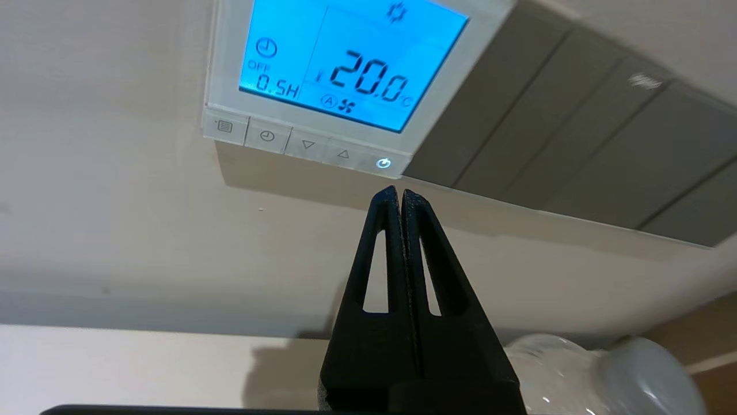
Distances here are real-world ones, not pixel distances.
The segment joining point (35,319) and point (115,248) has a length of 0.123 m.
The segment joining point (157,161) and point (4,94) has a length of 0.057 m.
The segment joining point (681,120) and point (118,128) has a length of 0.255 m.
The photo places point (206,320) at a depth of 0.309 m.
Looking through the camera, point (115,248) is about 0.226 m away.
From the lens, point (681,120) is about 0.174 m away.
